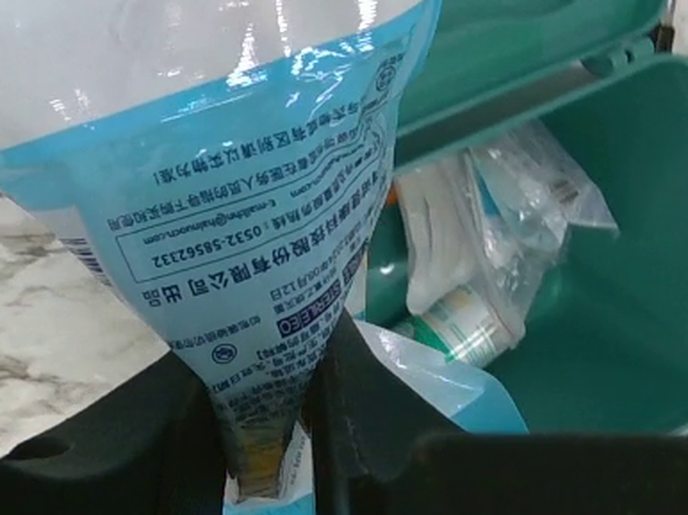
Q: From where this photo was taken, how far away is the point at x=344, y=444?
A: 7.6 centimeters
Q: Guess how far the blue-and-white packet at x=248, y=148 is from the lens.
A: 8.4 centimeters
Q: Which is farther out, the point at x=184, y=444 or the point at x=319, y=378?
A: the point at x=319, y=378
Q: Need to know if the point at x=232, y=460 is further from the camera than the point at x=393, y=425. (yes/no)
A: yes
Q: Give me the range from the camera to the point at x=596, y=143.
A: 32.6 centimeters
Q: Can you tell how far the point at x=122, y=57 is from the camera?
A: 8.2 centimeters
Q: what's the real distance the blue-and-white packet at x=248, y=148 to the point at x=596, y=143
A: 27.6 centimeters
